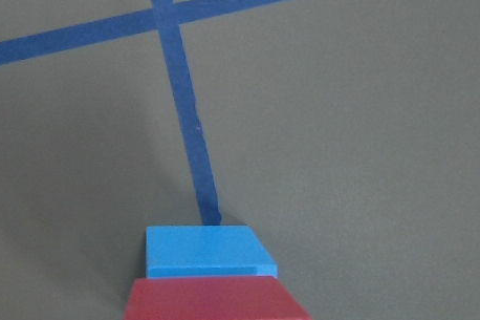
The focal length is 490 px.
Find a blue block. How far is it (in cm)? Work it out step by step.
Pixel: (239, 242)
Endpoints: (147, 251), (266, 250)
Apparent span = √((266 − 147)² + (251 − 250)²) = 119 px
Physical span ≈ 4.8 cm
Depth = focal length × physical span ÷ apparent span = 490 × 4.8 ÷ 119 = 19.8 cm
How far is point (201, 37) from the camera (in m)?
0.225
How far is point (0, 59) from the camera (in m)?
0.218
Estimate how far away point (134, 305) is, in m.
0.145
